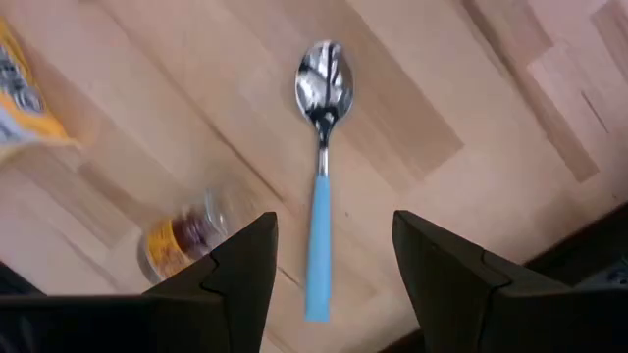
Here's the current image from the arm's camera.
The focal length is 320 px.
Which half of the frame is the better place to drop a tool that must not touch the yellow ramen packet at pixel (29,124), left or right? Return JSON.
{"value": "right"}
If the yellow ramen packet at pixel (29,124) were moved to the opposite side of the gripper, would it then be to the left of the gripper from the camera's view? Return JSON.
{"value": "no"}
